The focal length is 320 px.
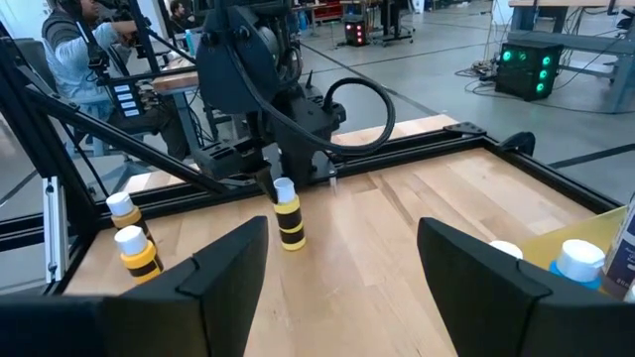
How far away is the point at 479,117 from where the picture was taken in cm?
284.8

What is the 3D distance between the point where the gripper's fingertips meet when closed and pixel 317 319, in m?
0.271

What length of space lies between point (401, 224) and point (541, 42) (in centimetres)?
345.8

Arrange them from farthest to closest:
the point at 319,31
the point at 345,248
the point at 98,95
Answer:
the point at 319,31 > the point at 98,95 > the point at 345,248

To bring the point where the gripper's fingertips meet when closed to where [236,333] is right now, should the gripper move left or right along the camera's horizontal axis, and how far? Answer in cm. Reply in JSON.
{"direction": "left", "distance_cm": 3.0}

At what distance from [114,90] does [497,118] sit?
2.857 m

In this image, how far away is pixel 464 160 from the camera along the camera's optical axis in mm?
594

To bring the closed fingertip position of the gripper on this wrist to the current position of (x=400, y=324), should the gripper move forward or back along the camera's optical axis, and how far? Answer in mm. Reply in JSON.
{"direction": "forward", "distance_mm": 218}

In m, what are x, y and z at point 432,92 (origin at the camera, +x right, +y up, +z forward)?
(1.271, 0.910, 3.521)

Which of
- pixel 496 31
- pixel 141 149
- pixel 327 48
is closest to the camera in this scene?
pixel 141 149

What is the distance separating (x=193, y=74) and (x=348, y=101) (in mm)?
2190

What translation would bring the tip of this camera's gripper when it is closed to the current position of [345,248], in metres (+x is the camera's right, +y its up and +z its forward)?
(0.029, -0.079, 0.322)

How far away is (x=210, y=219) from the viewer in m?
0.524

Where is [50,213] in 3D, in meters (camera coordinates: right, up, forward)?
(-0.386, -0.055, 0.464)

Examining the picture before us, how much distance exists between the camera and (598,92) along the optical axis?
299.1cm

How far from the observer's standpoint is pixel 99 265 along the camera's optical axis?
460 millimetres

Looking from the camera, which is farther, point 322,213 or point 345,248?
point 322,213

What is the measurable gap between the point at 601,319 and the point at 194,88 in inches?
69.61

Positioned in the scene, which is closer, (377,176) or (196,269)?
(196,269)

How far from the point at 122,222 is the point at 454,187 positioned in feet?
1.617

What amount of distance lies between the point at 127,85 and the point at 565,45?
3479 millimetres

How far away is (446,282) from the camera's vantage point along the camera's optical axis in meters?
0.087

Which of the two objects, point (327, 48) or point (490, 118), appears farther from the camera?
point (327, 48)

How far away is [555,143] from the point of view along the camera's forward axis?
2.315 meters

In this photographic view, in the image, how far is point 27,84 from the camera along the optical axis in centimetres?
42.1

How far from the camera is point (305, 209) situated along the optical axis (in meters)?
0.518

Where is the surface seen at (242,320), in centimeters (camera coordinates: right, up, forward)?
(-1.8, -3.6, 8.1)
